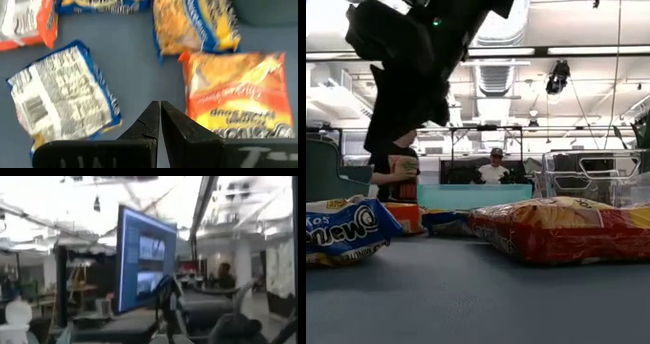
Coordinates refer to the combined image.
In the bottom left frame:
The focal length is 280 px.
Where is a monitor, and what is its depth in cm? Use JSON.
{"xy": [146, 260], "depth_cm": 127.6}
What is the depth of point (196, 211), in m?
4.559
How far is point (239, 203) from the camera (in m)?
4.651
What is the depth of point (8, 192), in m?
4.345
